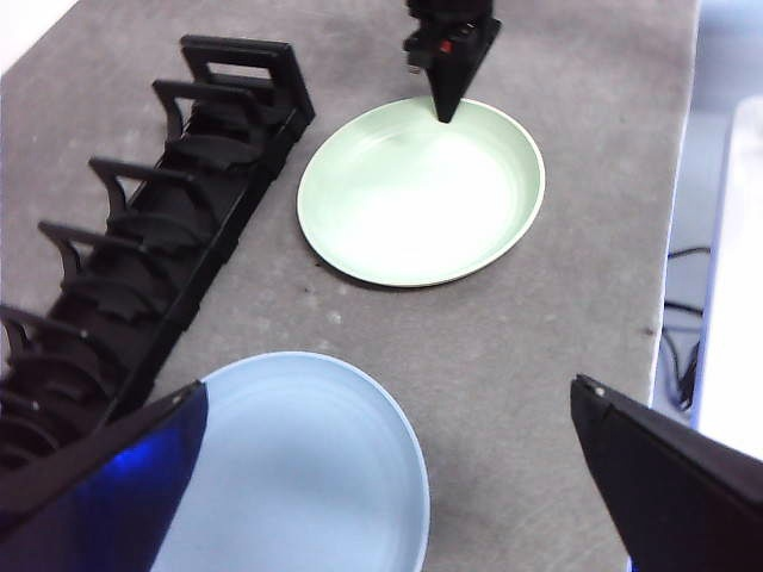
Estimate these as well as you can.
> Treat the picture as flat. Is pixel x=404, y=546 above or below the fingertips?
In the picture, pixel x=404, y=546 is below the fingertips.
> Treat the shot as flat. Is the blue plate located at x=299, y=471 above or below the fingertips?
The blue plate located at x=299, y=471 appears below the fingertips in the shot.
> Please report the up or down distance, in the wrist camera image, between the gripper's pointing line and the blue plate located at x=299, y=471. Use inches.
In the gripper's frame, the blue plate located at x=299, y=471's up/down displacement from the approach line is 6.4 inches down.
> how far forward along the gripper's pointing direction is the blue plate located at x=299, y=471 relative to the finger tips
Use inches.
The blue plate located at x=299, y=471 lies ahead of the gripper tips, along the gripper axis, by 6.8 inches.
